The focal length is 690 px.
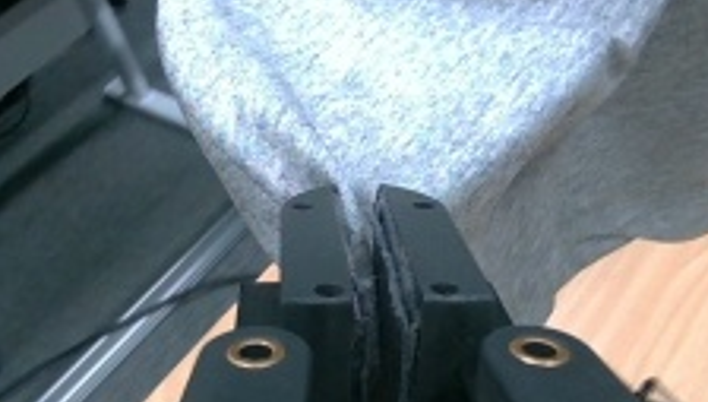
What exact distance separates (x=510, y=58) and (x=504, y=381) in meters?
0.101

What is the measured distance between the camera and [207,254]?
4.599ft

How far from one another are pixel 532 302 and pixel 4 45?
1587mm

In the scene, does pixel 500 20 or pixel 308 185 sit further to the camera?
pixel 500 20

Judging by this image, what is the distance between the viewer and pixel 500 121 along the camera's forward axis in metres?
0.143

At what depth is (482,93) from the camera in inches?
5.84

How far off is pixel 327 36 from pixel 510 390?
4.08 inches

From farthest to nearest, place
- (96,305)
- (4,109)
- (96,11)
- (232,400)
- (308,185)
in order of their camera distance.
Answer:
(4,109)
(96,11)
(96,305)
(308,185)
(232,400)

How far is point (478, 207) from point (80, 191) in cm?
163.3

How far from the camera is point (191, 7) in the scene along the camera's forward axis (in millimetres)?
151

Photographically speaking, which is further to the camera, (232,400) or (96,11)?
(96,11)

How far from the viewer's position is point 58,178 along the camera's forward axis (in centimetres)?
166.8

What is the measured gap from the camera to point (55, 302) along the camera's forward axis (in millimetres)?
1382

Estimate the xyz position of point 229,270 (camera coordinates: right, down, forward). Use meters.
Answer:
(-0.253, 0.141, 1.363)

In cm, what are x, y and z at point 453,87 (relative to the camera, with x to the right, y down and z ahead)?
(2.1, -2.4, 14.9)

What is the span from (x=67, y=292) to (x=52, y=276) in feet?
0.229

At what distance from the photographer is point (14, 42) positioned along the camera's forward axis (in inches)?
59.57

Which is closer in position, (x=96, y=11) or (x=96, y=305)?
(x=96, y=305)

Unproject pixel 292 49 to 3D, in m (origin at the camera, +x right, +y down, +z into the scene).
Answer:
(-0.014, -0.032, 0.150)

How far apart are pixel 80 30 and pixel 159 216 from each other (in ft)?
1.716

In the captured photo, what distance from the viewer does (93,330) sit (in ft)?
4.309

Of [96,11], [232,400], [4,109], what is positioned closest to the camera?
[232,400]

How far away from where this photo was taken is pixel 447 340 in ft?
0.271
